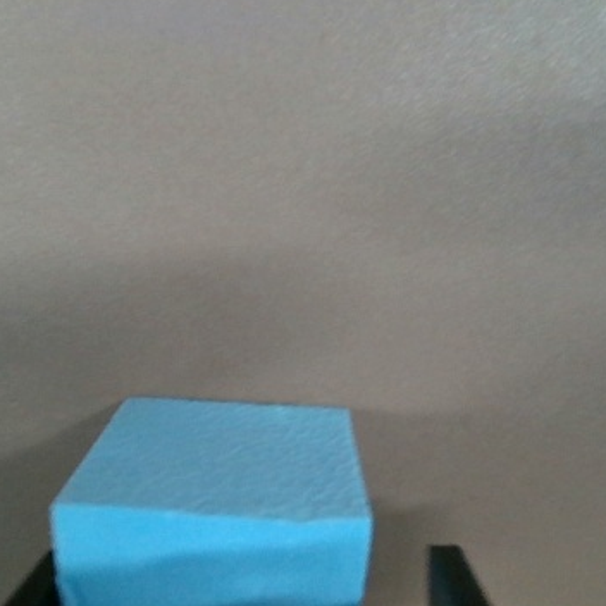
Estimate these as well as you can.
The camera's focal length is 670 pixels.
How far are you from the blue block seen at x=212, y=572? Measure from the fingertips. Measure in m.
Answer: Approximately 0.042 metres
